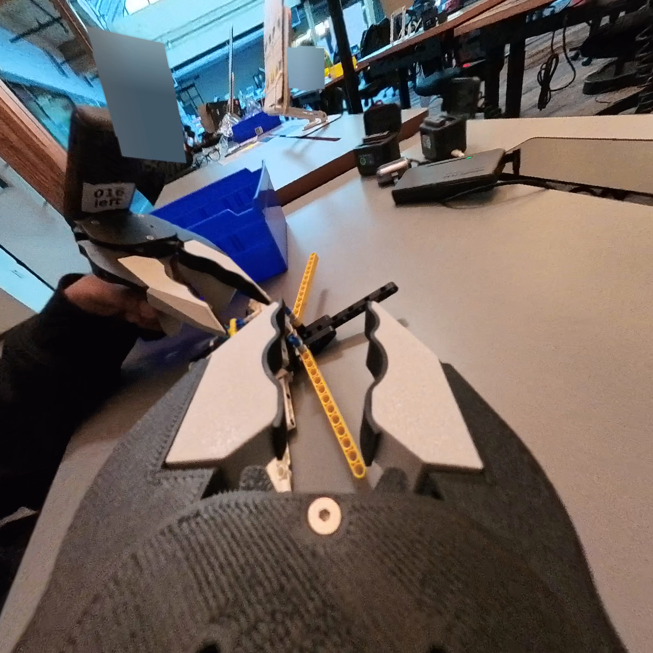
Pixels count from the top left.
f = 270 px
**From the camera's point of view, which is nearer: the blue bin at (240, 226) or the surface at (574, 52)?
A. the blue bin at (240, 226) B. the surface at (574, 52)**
A

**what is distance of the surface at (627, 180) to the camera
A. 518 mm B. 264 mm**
B

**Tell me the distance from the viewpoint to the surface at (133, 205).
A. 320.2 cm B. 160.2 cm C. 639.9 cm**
A

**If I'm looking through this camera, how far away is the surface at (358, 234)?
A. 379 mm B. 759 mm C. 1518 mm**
A

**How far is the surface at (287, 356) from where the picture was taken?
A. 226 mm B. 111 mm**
A

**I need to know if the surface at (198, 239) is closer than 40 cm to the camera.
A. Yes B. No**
A

